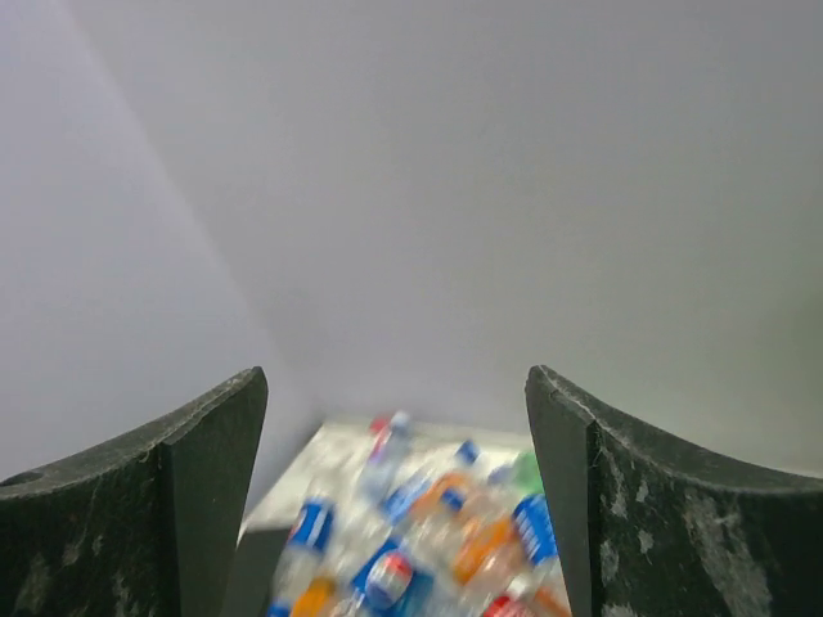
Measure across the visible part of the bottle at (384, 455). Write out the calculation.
True size ≈ 6.1 cm
Edge pixels: (371, 449), (401, 464)
Apparent size = √((401 - 371)² + (464 - 449)²) = 34 px
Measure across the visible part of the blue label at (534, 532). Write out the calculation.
True size ≈ 7.2 cm
Edge pixels: (527, 497), (541, 562)
Apparent size = √((541 - 527)² + (562 - 497)²) = 66 px
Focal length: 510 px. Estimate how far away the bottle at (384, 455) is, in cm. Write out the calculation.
Depth = focal length · true size / apparent size = 510 · 6.1 / 34 = 91.5 cm
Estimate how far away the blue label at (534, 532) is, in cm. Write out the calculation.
Depth = focal length · true size / apparent size = 510 · 7.2 / 66 = 55.6 cm
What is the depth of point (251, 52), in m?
0.638
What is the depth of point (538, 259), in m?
0.626
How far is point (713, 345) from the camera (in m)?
0.585
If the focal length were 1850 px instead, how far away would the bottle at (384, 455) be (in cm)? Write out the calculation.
Depth = focal length · true size / apparent size = 1850 · 6.1 / 34 = 331.9 cm
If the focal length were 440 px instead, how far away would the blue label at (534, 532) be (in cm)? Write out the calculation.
Depth = focal length · true size / apparent size = 440 · 7.2 / 66 = 48.0 cm
